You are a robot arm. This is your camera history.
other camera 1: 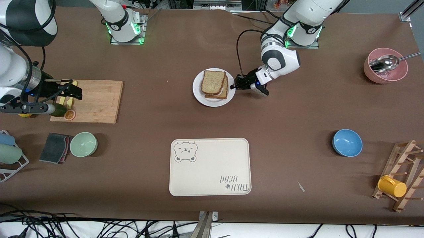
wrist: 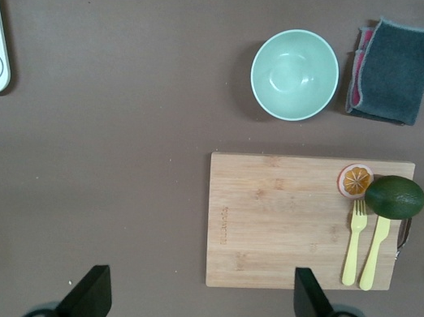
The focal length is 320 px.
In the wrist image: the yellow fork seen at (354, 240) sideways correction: 23.0 cm to the right
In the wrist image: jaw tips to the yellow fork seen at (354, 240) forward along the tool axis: 34.9 cm
